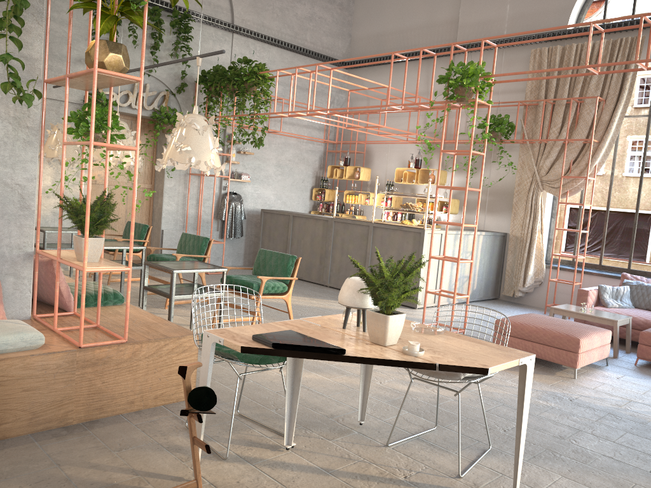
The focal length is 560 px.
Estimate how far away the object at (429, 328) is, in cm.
344.3
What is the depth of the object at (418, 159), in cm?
1102.5
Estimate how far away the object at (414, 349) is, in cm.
291.4
